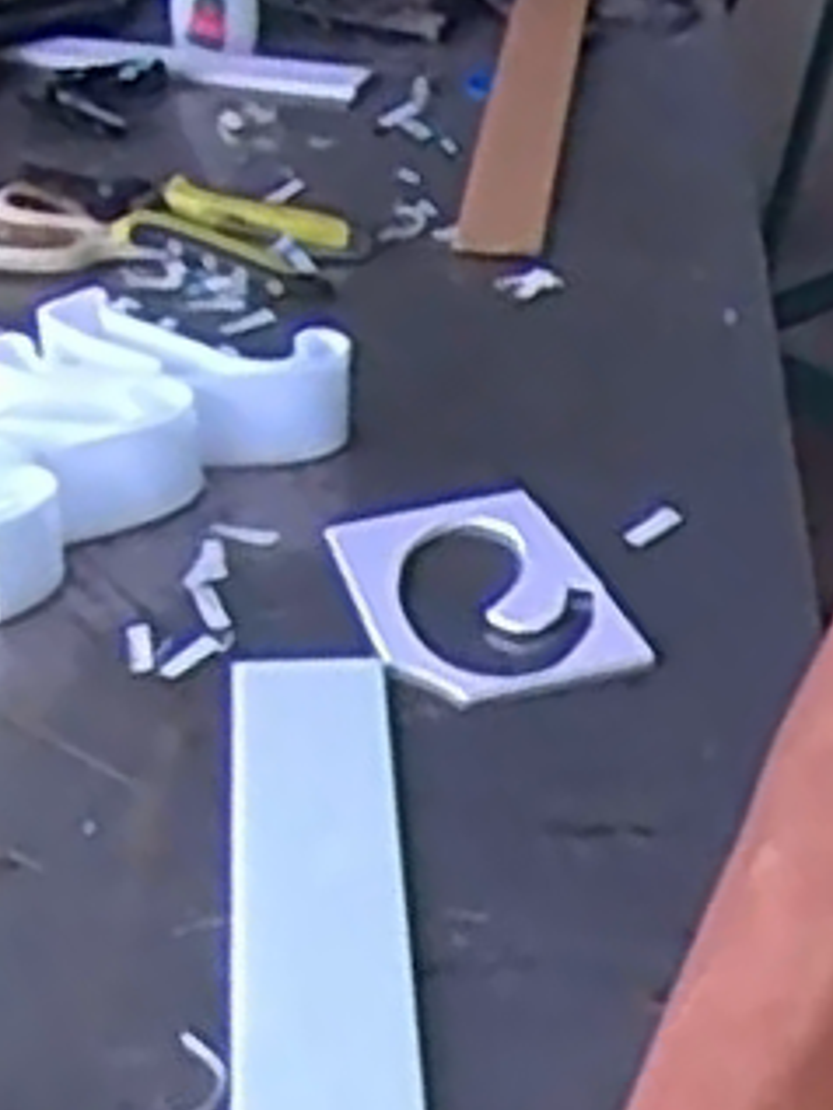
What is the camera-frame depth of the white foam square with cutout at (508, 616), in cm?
75.0
